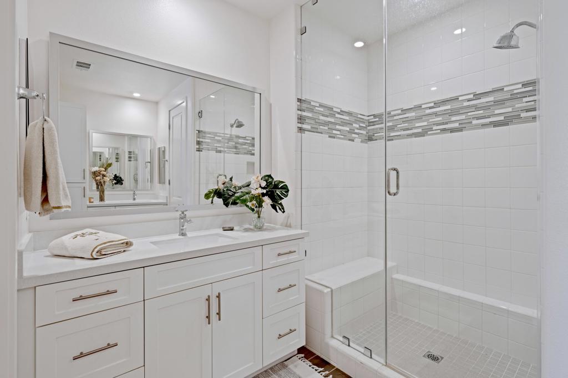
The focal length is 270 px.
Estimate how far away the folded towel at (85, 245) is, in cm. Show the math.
Edges: (49, 243), (133, 243)
True span ≈ 44.4 cm
Apparent span = 133 − 49 = 84 px
Depth = focal length × true span / apparent span = 270 × 44.4 / 84 = 142.7 cm
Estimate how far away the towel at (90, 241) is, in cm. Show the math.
Edges: (52, 240), (130, 248)
True span ≈ 41.3 cm
Apparent span = √((130 − 52)² + (248 − 240)²) = 78 px
Depth = focal length × true span / apparent span = 270 × 41.3 / 78 = 143.0 cm
